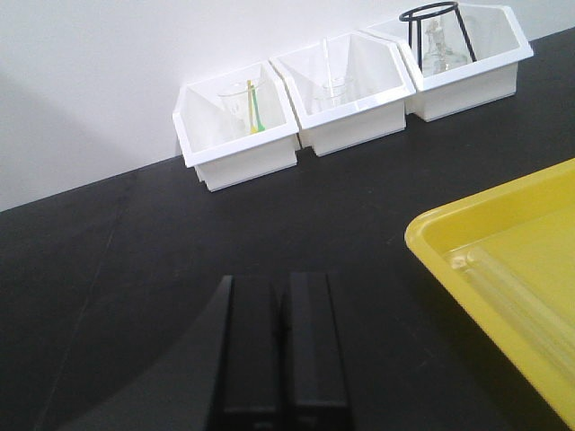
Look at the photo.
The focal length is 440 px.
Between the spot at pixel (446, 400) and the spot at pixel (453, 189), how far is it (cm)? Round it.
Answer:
about 25 cm
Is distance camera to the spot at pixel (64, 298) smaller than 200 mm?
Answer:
no
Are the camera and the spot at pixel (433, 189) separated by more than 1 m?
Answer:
no
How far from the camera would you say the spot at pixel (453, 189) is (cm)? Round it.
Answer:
about 46 cm
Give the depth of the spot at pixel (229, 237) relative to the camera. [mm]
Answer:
about 501 mm
